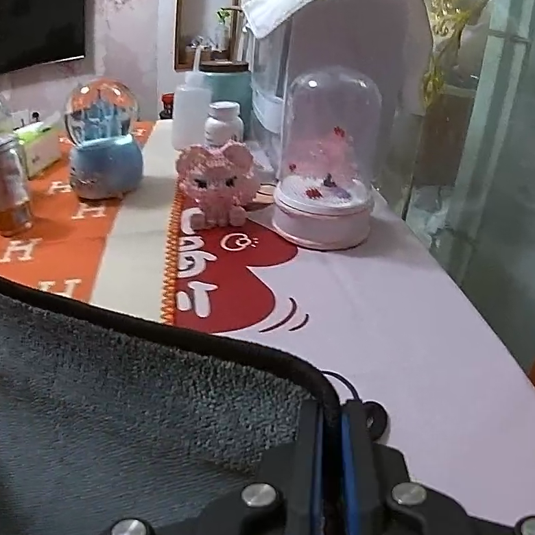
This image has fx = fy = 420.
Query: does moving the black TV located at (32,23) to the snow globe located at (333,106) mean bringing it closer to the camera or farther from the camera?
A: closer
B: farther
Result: A
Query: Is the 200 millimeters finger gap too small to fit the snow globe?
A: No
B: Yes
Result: A
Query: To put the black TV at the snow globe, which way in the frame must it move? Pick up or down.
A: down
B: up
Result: A
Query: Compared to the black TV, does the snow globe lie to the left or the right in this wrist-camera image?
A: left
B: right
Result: B
